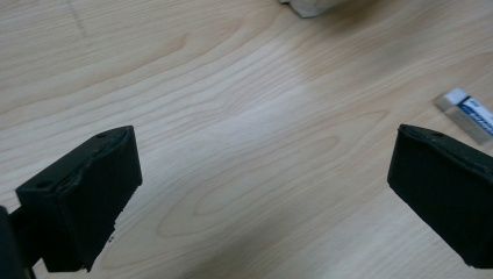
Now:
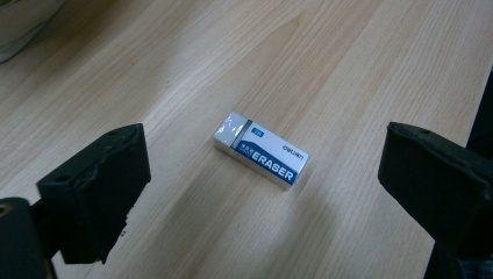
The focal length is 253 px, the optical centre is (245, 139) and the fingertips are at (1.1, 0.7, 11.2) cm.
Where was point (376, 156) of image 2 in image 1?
out of view
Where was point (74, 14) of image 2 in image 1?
[349, 5]
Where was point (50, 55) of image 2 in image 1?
[335, 22]
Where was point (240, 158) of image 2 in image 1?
[457, 114]
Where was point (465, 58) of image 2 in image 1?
out of view
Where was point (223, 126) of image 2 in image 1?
[451, 93]
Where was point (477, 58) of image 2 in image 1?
out of view
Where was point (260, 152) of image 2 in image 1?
[476, 114]
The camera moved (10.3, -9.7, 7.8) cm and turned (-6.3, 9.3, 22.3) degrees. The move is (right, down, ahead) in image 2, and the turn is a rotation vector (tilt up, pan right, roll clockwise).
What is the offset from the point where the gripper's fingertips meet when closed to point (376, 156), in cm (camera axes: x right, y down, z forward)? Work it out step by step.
Match in image 1: out of view, so can't triangulate
Estimated depth ≈ 13.0 cm
Right of the camera = (x − centre x) × depth ÷ focal length = (376 − 245) × 13.0 ÷ 253 = 6.7 cm
Down from the camera = (y − centre y) × depth ÷ focal length = (156 − 139) × 13.0 ÷ 253 = 0.9 cm
Offset = (right, down, depth) − fingertips = (6.7, 0.9, 13.0) − (1.1, 0.7, 11.2) = (5.6, 0.2, 1.8) cm
Between the fingers? no
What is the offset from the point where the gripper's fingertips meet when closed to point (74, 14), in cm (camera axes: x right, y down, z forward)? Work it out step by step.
Match in image 1: (349, 5)
Lens distortion: small
Corrected for the turn = (349, 5) rotated by (6.3, -9.3, -22.3) degrees = (245, -50)
Shift in x = 245 − 74 = 171 px
Pixels from centre = 245 − 245 = 0 px
Depth = (focal length × move right − pixels from centre × move ahead) ÷ shift = (253 × 10.3 − 0 × 7.8) ÷ 171 = (2605.9 − 0) ÷ 171 = 2605.9 ÷ 171 = 15.2 cm
Right of the camera = (x − centre x) × depth ÷ focal length = (74 − 245) × 15.2 ÷ 253 = -10.3 cm
Down from the camera = (y − centre y) × depth ÷ focal length = (14 − 139) × 15.2 ÷ 253 = -7.5 cm
Offset = (right, down, depth) − fingertips = (-10.3, -7.5, 15.2) − (1.1, 0.7, 11.2) = (-11.4, -8.2, 4.0) cm
Between the fingers? no
